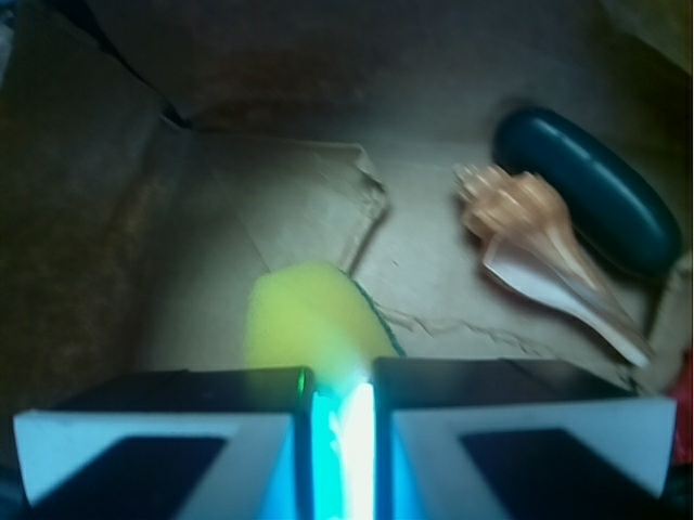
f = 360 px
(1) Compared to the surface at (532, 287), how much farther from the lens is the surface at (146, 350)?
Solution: The surface at (146, 350) is farther by 0.030 meters.
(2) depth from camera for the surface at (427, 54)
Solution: The camera is 0.124 meters from the surface at (427, 54).
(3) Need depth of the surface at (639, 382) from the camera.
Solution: Roughly 0.112 meters.
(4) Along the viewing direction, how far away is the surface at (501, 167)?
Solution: Estimated at 0.133 meters.
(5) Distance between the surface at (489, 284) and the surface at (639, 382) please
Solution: Close to 0.060 meters.
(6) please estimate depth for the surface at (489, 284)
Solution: Roughly 0.127 meters.
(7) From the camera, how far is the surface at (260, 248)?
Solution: I'd say 0.142 meters.
